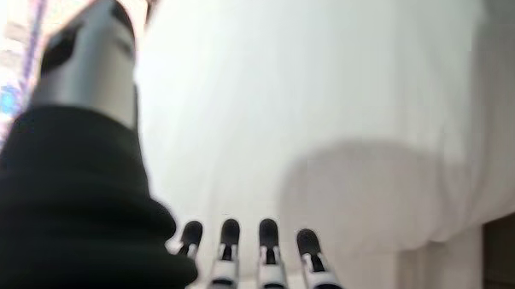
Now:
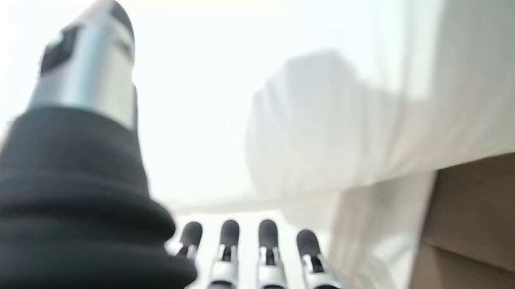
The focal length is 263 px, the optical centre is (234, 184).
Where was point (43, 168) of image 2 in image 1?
on the gripper
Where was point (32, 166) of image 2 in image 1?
on the gripper
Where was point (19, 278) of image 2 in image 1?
on the gripper
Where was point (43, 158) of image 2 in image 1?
on the gripper
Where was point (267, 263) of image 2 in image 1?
on the gripper
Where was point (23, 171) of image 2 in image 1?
on the gripper
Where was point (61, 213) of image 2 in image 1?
on the gripper
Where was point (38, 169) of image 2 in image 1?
on the gripper
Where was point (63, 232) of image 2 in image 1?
on the gripper
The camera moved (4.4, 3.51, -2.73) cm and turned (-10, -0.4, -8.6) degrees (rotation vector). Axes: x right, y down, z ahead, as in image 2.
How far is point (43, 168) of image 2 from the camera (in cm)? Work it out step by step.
Match in image 1: it moves with the camera, so can't triangulate
Depth by eye ≈ 5.3 cm
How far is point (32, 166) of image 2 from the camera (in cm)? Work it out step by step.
Match in image 1: it moves with the camera, so can't triangulate
Depth by eye ≈ 5.3 cm
